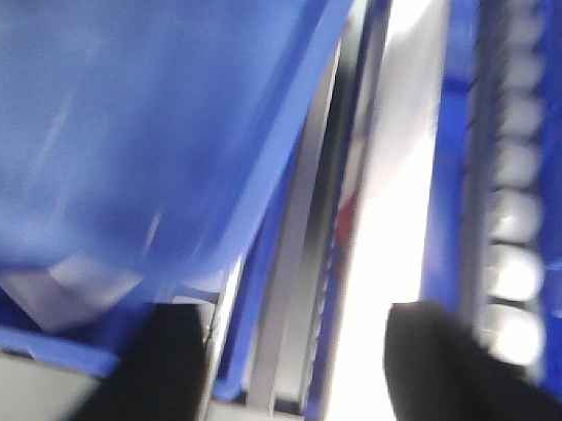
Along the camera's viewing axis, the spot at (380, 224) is 27.3 centimeters out.
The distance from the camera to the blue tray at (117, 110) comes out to 30.4 centimeters.
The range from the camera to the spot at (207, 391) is 34.7 centimeters.
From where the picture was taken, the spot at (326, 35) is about 27.0 centimeters away.
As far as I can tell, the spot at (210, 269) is 21.6 centimeters from the camera.
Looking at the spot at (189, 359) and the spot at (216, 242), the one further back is the spot at (216, 242).
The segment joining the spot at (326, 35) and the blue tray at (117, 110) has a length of 13.0 centimeters.
